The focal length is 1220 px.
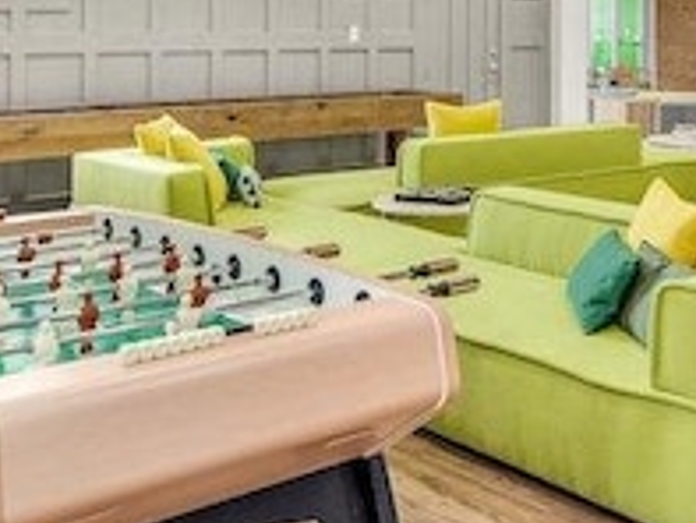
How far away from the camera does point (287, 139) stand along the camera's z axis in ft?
28.5

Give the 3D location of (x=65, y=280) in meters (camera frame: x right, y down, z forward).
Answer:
(-0.58, 0.03, 2.69)

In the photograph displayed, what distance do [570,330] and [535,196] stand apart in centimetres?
105

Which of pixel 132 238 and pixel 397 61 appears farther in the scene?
pixel 397 61

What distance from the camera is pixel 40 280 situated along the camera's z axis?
274cm

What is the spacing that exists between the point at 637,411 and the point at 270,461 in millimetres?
1487

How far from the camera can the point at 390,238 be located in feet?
16.1

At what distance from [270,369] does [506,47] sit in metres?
8.47

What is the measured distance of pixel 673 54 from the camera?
15026 mm

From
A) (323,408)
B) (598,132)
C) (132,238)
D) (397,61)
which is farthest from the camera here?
(397,61)

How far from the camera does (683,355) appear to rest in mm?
2956

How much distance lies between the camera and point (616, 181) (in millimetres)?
6731

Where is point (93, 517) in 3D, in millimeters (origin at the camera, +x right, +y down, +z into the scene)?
(-332, 339, 1740)

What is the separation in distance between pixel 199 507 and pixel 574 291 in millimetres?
1887

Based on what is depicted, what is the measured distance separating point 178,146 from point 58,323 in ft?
11.4

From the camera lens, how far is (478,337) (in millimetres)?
3616

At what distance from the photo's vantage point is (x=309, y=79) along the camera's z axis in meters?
8.81

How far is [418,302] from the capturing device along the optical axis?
6.79 feet

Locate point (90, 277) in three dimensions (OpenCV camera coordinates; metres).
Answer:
(-0.54, 0.03, 2.74)

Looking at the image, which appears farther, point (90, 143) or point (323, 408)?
point (90, 143)

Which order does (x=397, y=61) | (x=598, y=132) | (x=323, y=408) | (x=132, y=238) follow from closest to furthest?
(x=323, y=408)
(x=132, y=238)
(x=598, y=132)
(x=397, y=61)

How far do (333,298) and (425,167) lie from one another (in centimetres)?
392
